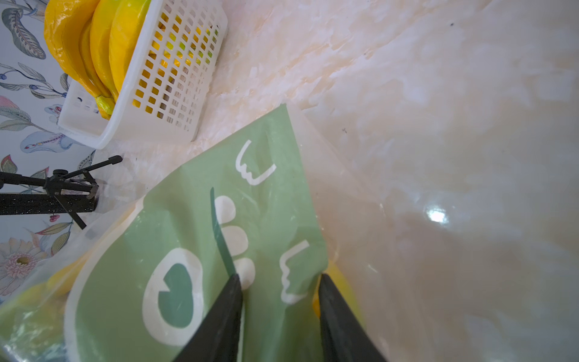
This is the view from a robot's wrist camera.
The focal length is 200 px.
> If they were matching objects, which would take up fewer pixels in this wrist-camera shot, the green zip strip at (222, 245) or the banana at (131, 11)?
The banana
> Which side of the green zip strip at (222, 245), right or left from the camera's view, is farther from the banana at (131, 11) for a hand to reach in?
Right
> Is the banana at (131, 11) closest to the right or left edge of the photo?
Left
